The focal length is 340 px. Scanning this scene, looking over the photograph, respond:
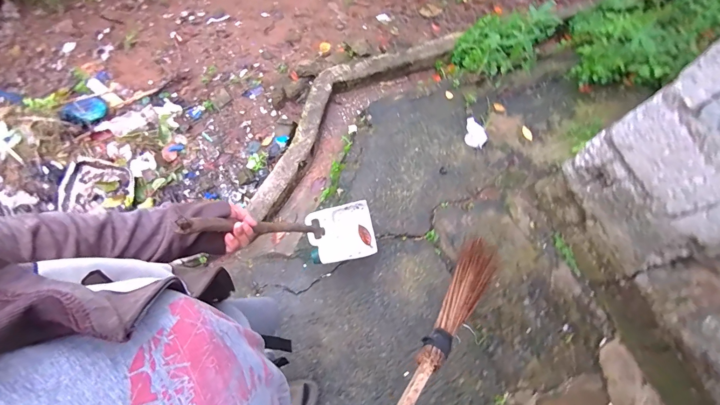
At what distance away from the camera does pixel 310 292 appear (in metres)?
1.366

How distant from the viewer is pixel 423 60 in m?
1.871

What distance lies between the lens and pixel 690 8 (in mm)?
1864

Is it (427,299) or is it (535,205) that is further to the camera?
(535,205)

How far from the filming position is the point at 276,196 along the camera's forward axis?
1.504 meters

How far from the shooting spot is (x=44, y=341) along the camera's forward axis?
187 mm

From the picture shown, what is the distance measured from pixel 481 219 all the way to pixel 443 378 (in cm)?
65.4

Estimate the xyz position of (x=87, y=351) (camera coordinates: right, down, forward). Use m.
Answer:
(-0.160, 0.088, 0.201)

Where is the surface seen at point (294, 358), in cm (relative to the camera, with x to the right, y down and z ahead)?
(-24.2, 57.4, 126.2)

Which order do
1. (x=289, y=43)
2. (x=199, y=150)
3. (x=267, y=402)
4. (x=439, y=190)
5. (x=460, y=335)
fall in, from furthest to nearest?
(x=289, y=43), (x=199, y=150), (x=439, y=190), (x=460, y=335), (x=267, y=402)

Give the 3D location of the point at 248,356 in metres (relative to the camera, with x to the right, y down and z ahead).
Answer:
(-0.109, 0.150, 0.334)

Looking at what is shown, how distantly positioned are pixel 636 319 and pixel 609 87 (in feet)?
4.228

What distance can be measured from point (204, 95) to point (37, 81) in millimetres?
1131

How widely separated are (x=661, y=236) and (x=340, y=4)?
6.763 ft

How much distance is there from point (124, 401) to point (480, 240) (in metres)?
1.022

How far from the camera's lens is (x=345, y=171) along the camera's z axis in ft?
5.164

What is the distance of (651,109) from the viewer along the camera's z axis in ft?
3.153

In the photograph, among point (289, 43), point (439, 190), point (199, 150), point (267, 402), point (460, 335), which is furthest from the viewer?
point (289, 43)

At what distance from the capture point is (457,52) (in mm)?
1841

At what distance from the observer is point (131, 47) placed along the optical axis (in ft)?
6.730

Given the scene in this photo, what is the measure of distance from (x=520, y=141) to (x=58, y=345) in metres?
1.866

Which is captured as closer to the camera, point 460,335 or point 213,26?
point 460,335

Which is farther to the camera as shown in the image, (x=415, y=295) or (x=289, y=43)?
(x=289, y=43)
